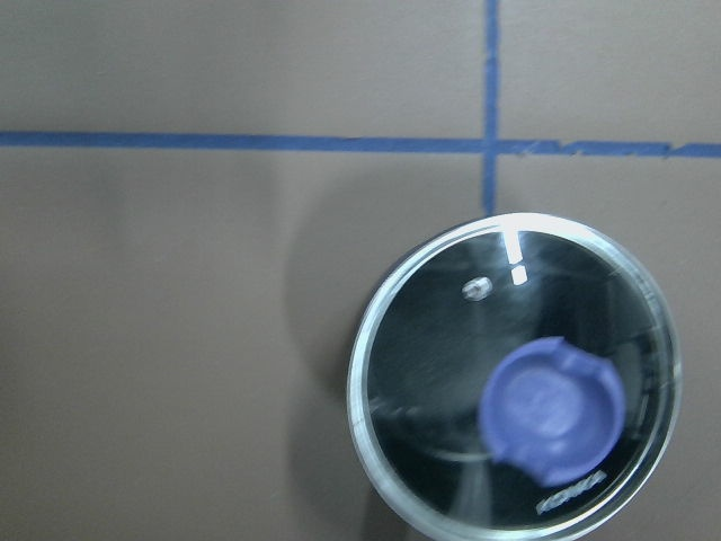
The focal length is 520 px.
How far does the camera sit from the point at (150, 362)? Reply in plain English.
Estimated at 35.7 centimeters.
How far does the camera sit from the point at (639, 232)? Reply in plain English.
Estimated at 36.8 centimeters.
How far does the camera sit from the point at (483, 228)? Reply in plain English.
Estimated at 31.2 centimeters.
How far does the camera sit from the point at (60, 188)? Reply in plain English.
Estimated at 34.8 centimeters.
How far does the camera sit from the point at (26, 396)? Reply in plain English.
Estimated at 35.4 centimeters.
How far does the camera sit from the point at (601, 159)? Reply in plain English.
Estimated at 36.4 centimeters.
